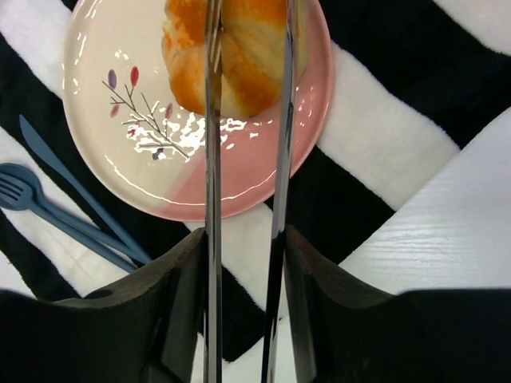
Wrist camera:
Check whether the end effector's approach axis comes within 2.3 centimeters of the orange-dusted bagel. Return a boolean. false
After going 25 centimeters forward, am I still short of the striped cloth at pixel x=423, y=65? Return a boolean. false
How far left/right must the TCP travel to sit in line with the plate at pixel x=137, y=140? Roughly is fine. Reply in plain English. The left/right displacement of the plate relative to the tool tip is 9 centimeters left.
